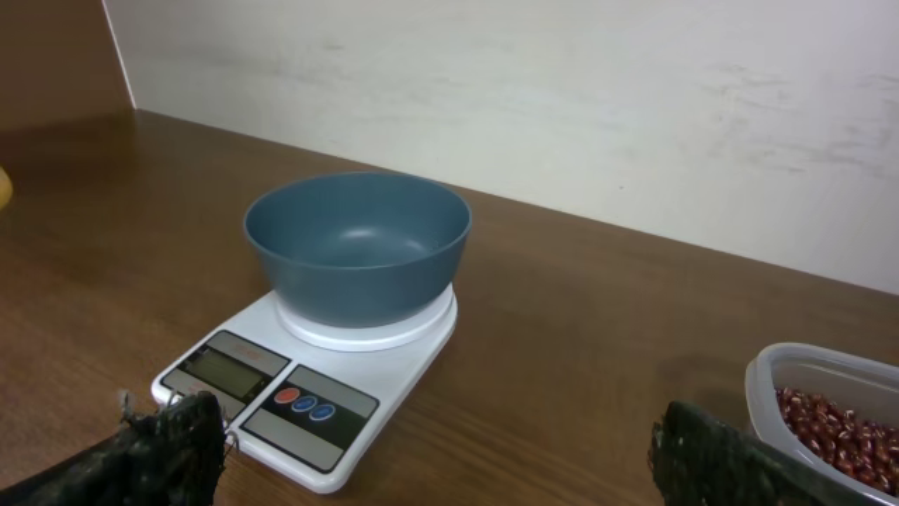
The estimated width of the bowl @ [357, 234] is 134 millimeters.
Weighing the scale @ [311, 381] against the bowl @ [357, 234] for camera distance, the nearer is the scale.
